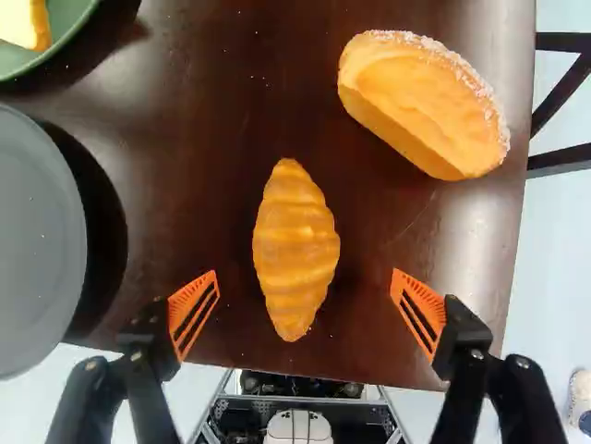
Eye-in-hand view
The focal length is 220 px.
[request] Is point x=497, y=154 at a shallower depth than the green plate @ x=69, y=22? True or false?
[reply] True
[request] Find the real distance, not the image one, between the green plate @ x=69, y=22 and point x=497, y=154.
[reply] ~36.9 cm
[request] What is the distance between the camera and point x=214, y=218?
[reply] ~19.7 cm
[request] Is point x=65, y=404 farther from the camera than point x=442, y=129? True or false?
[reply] False
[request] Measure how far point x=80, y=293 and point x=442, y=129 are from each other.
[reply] ~30.6 cm
